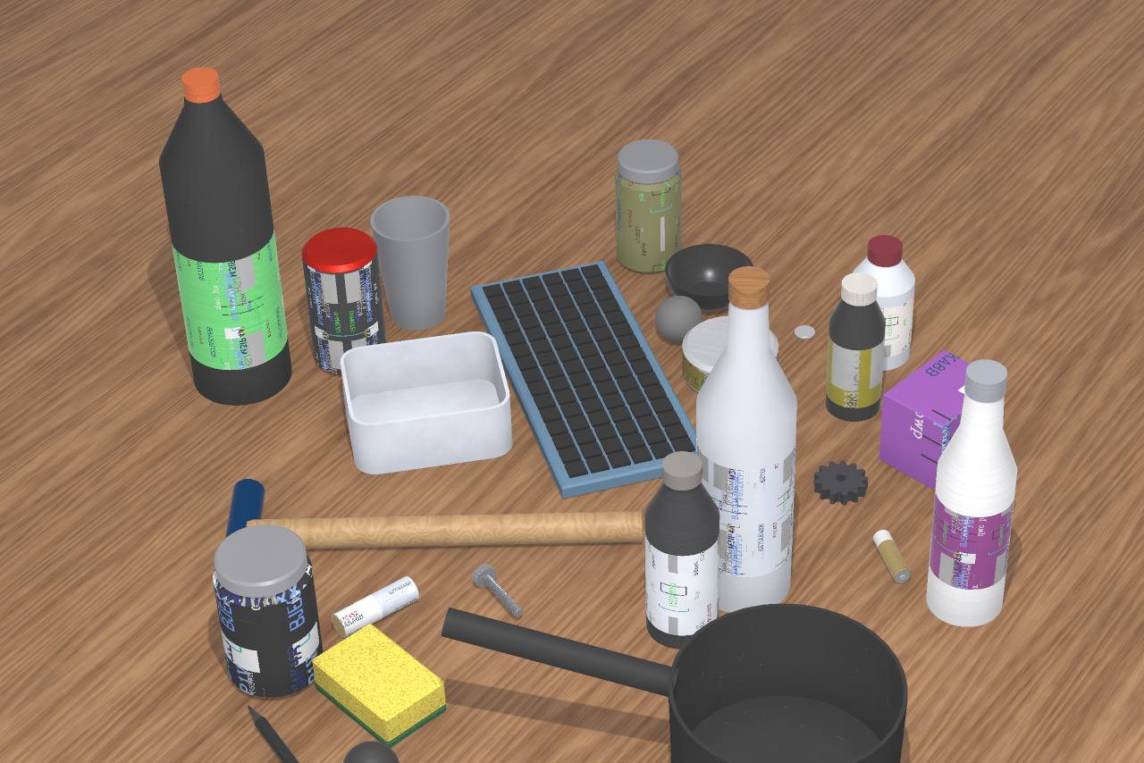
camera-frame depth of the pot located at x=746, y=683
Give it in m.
about 1.83 meters

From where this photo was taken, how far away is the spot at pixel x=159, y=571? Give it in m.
about 1.98 meters

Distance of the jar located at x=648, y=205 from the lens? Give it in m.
about 2.23 meters

